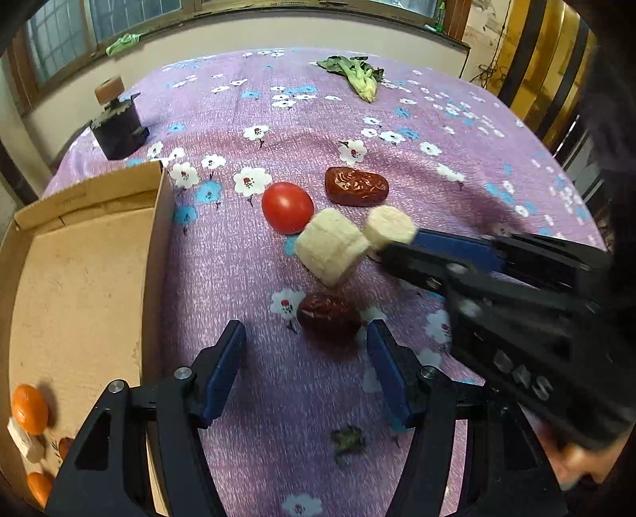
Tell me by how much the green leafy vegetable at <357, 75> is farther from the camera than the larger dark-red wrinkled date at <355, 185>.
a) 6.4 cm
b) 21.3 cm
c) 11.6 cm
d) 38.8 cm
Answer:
c) 11.6 cm
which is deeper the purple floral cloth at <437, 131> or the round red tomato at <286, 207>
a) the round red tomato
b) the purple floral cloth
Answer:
b) the purple floral cloth
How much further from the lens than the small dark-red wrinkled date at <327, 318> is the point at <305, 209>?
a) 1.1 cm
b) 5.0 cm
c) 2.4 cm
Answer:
c) 2.4 cm
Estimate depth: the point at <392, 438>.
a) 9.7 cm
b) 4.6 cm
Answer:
a) 9.7 cm
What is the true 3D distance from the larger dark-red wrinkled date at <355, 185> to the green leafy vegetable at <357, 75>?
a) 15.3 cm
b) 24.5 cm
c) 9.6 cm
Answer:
b) 24.5 cm
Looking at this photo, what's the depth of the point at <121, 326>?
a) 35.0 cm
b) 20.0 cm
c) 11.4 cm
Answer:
c) 11.4 cm
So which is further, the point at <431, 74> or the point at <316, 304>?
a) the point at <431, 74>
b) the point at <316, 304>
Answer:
a) the point at <431, 74>
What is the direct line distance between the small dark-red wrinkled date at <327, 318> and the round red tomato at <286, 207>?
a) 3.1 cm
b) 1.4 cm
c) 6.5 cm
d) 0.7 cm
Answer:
c) 6.5 cm
